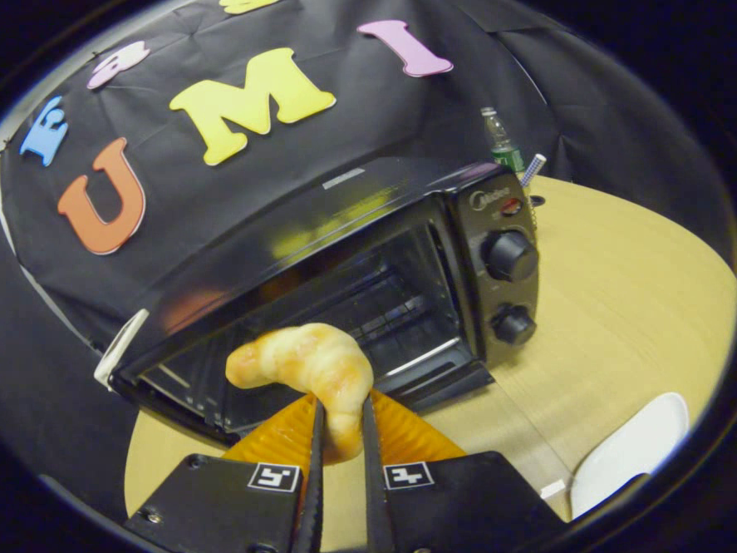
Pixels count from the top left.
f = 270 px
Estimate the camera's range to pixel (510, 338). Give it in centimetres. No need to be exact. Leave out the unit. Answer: 19
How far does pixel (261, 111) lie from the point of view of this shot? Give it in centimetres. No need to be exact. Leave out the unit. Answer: 47
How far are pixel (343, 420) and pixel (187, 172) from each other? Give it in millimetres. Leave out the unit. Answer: 656
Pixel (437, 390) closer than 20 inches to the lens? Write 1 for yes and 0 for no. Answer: 1
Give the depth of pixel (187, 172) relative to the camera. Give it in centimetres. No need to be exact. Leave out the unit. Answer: 48
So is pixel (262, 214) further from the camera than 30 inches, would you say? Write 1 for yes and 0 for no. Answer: 0
